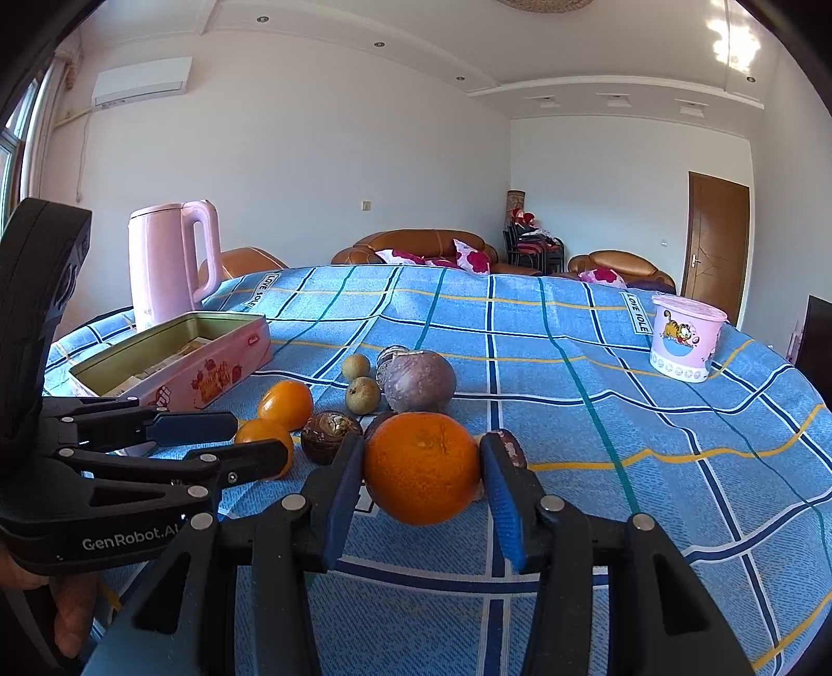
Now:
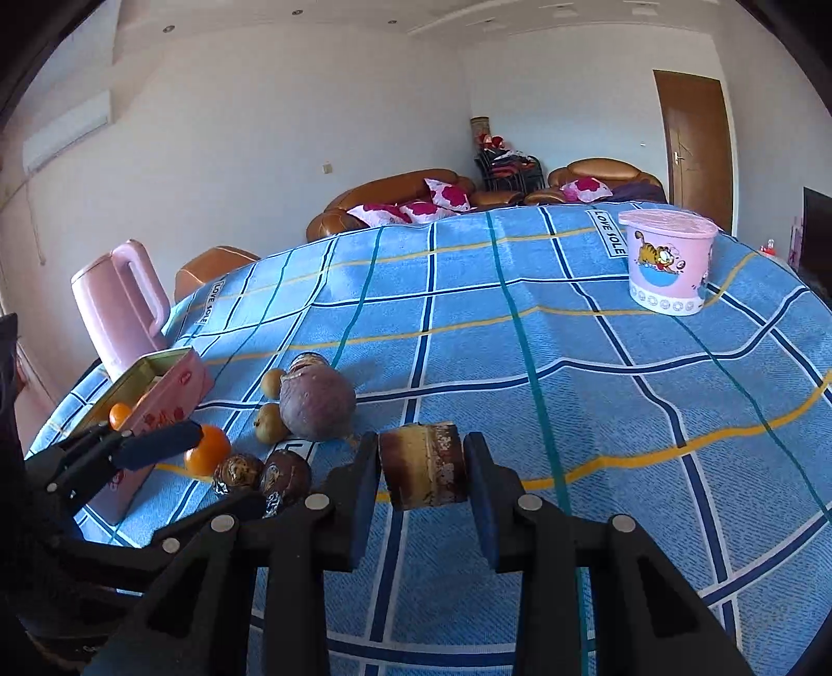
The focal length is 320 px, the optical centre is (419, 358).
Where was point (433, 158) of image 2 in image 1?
[464, 221]
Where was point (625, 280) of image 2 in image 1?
[647, 351]
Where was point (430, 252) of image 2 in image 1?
[489, 299]
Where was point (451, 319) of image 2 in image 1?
[512, 353]
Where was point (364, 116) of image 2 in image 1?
[412, 164]
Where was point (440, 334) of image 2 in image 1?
[505, 362]
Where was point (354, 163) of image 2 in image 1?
[392, 207]
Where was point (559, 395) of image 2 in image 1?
[609, 413]
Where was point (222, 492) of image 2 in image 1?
[318, 439]
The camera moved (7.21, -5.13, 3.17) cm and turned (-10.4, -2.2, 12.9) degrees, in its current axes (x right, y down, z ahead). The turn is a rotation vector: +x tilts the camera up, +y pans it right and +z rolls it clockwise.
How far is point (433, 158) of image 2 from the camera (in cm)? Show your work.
Same point in image 1: (464, 221)
Lens distortion: too large to triangulate
Depth by eye ≈ 321.3 cm
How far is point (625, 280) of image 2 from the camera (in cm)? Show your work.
Same point in image 1: (647, 351)
Lens distortion: too large to triangulate
Depth by eye ≈ 29.4 cm
